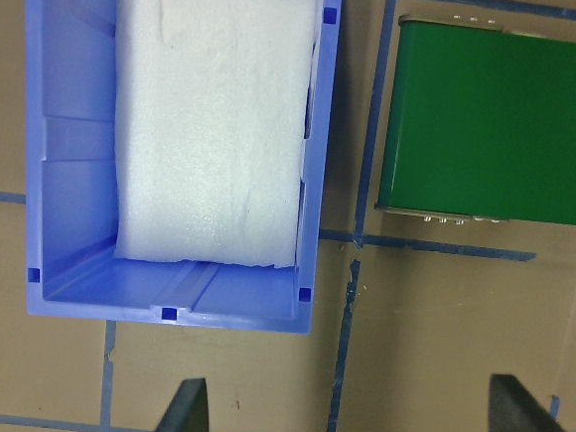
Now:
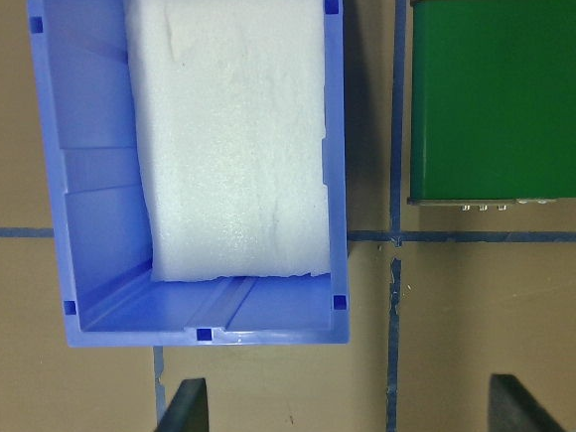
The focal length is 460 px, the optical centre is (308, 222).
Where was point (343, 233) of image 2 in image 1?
[315, 230]
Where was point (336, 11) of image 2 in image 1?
[333, 21]
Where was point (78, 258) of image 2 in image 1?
[48, 227]
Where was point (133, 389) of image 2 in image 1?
[81, 364]
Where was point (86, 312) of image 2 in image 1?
[49, 281]
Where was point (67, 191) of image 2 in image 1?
[44, 158]
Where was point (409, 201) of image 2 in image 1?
[376, 206]
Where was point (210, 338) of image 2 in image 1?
[174, 317]
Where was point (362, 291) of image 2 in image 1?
[321, 287]
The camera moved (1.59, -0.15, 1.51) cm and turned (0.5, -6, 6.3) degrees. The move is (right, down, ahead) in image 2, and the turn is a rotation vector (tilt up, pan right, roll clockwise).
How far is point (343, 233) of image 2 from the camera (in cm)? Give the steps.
In image 1: (315, 230)
Lens distortion: small
Without the rotation = (315, 230) rotated by (-0.5, 6, -6.3) degrees = (364, 231)
Parallax in x = 364 − 343 = 21 px
Pixels from centre = 364 − 308 = 56 px
Depth = (focal length × move right − pixels from centre × move ahead) / parallax = (460 × 1.59 − 56 × 1.51) / 21 = (731.4 − 84.56) / 21 = 646.84 / 21 = 30.8 cm
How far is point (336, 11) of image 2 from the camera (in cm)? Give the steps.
In image 1: (333, 21)
Lens distortion: small
Without the rotation = (333, 21) rotated by (-0.5, 6, -6.3) degrees = (359, 20)
Parallax in x = 359 − 336 = 23 px
Pixels from centre = 359 − 308 = 51 px
Depth = (focal length × move right − pixels from centre × move ahead) / parallax = (460 × 1.59 − 51 × 1.51) / 23 = (731.4 − 77.01) / 23 = 654.39 / 23 = 28.5 cm
